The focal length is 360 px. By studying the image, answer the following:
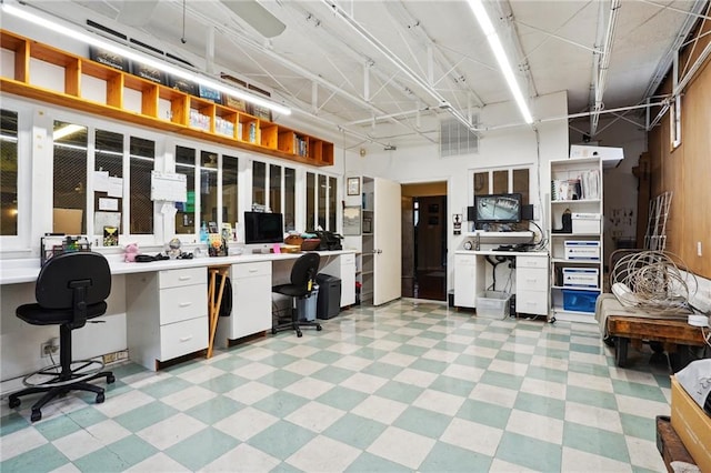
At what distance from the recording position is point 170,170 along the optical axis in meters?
3.89

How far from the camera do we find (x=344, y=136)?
6633 mm

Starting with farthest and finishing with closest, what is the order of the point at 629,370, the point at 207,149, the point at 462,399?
1. the point at 207,149
2. the point at 629,370
3. the point at 462,399

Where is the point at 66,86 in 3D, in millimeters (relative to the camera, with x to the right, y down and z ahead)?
(-2509, -1305, 3098)

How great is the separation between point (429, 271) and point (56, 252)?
762cm

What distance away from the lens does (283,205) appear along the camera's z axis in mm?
5359

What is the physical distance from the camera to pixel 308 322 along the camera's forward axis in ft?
15.2

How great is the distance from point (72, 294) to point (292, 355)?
6.32 feet

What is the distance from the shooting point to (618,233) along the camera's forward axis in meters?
6.67

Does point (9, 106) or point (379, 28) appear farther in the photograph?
point (379, 28)

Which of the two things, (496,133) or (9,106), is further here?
(496,133)

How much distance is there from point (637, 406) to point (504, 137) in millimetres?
4334

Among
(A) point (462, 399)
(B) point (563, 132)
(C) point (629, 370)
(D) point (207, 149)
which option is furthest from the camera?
(B) point (563, 132)

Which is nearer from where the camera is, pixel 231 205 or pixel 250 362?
pixel 250 362

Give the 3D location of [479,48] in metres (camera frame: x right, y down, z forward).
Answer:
(1.44, -2.19, 4.15)

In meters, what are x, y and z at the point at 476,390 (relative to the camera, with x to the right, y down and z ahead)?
(0.95, 1.22, 2.82)

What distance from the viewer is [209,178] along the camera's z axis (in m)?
4.34

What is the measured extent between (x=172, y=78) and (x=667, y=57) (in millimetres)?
5780

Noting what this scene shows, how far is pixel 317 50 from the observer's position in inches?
164

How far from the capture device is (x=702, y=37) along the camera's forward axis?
11.6 ft

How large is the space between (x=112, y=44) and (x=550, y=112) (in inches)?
219

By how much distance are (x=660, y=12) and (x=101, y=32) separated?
524 cm

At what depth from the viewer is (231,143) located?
440 centimetres
